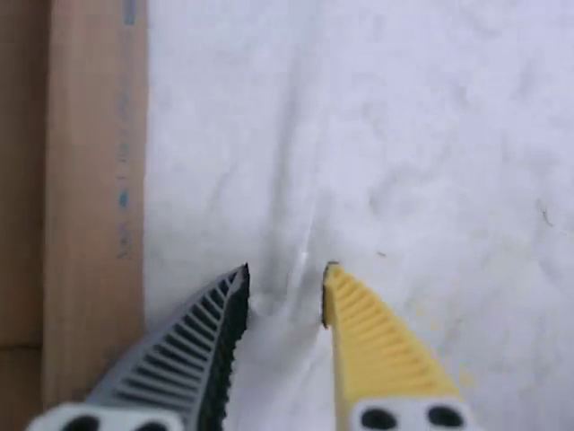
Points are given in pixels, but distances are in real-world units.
What's the length of the vector from pixel column 41, row 232 to pixel column 318, row 133? Answer: Somewhere around 96 millimetres.
How far into the scene is pixel column 416, row 201, counting from the camera? Answer: Estimated at 142 millimetres.
From this vantage point, how far off is pixel column 143, row 165? Answer: It's about 136 millimetres away.
Estimate the distance that separates pixel column 308, row 244 and pixel column 419, row 297. Answer: Best guess: 44 millimetres.
Is pixel column 318, row 133 more than 64 millimetres from where the picture was taken? Answer: Yes
